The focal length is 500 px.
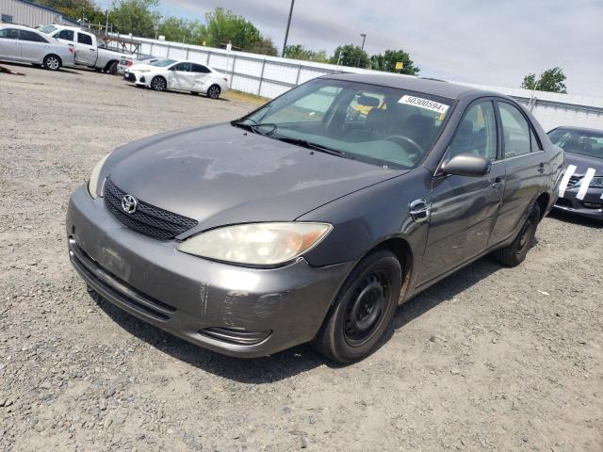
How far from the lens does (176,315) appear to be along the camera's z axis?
2.44 metres

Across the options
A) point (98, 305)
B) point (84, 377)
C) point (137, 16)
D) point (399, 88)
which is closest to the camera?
point (84, 377)

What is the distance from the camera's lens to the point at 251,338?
241 centimetres

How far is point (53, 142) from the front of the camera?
24.1ft

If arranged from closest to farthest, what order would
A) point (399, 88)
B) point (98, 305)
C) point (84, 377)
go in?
1. point (84, 377)
2. point (98, 305)
3. point (399, 88)

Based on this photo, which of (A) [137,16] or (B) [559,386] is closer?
(B) [559,386]

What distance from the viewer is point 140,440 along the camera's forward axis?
2168mm

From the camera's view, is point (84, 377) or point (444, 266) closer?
point (84, 377)

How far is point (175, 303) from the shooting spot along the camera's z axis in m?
2.41

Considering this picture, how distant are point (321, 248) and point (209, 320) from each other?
639 millimetres

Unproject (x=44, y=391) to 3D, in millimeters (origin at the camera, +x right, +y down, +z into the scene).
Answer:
(-1208, 778, 2346)

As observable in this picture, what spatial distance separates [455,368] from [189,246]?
1.89m

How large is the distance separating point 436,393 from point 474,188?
4.84 feet

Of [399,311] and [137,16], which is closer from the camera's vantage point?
[399,311]

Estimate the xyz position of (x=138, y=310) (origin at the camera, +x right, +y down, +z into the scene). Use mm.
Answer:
(-831, 431, 2549)

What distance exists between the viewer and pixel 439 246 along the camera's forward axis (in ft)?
10.9

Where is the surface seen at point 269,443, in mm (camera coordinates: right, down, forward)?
(-144, 993, 2270)

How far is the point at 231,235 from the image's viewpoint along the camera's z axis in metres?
2.38

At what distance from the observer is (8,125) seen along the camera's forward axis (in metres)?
7.90

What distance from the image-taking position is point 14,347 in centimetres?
261

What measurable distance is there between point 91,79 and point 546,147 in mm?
19572

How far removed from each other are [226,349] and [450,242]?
71.3 inches

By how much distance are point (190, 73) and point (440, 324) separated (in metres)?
20.1
